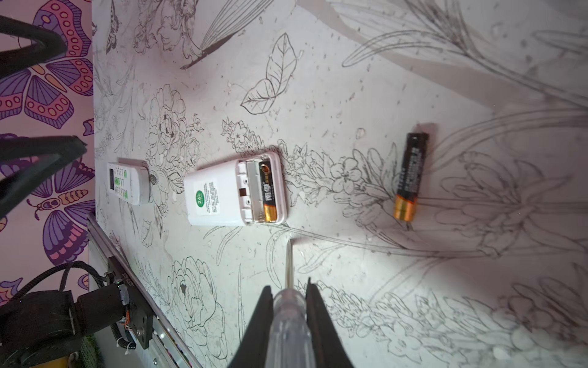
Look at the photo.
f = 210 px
Work out how much farther pixel (x=85, y=317) lies from the camera than pixel (x=210, y=162) does.
A: 0.06 m
B: 0.28 m
C: 0.17 m
D: 0.10 m
D: 0.10 m

For this image, is the camera closer to pixel (x=112, y=223) or not, when compared with pixel (x=397, y=236)?
A: Yes
B: No
B: No

Distance of pixel (x=116, y=157) from the lens?
A: 0.60 m
B: 0.40 m
C: 0.27 m
B: 0.40 m

distance from camera to pixel (x=207, y=343)?
A: 0.43 m
B: 0.73 m
C: 0.14 m
D: 0.25 m
D: 0.25 m

Please tell me the depth of pixel (x=270, y=194) as seen from the camera.
A: 0.22 m
B: 0.16 m
C: 0.11 m
D: 0.08 m
B: 0.16 m

Determine the distance from pixel (x=112, y=223) to pixel (x=210, y=162).
A: 0.20 m
B: 0.71 m
C: 0.38 m
C: 0.38 m

